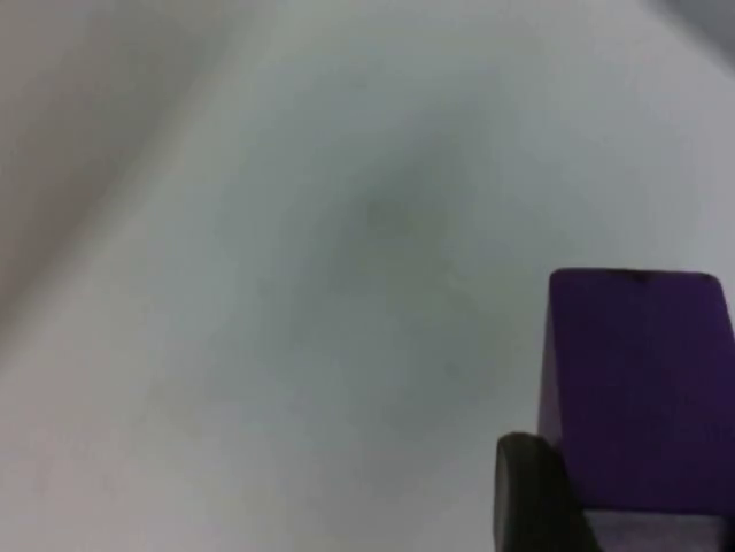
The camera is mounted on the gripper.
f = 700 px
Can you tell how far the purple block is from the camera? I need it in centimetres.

11

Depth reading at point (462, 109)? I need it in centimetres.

34

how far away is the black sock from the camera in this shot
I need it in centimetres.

No black sock in view.

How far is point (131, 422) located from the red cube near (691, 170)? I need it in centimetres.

Red cube not visible.

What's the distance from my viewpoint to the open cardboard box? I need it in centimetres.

Open cardboard box not visible.

